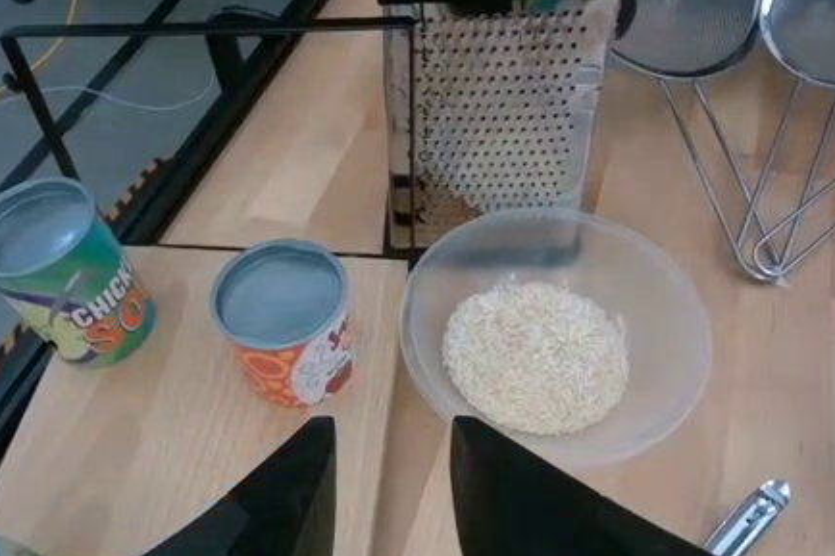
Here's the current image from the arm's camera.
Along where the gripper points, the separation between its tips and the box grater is 25.0 cm.
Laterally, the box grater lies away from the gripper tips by 7.7 cm to the right.
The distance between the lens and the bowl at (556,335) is 36.1 cm.
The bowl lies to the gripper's right.
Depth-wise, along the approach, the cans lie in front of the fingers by 17.7 cm.
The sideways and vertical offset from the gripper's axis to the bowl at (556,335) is 11.9 cm to the right and 7.0 cm down.
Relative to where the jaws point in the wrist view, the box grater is 5.2 cm up.
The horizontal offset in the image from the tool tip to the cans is 3.3 cm to the left.
